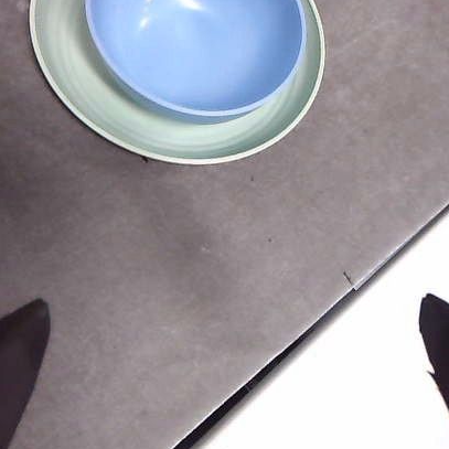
I want to know the distance between the gripper fingertips and the blue bowl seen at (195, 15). Roughly 0.294 meters.
Sideways, where's the green plate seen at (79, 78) compared to the fingertips? Left: 0.105 meters.
For the hand to aim right at the green plate, up or down according to its camera? Up.
What's the distance to the green plate from the camera position? Roughly 0.332 meters.
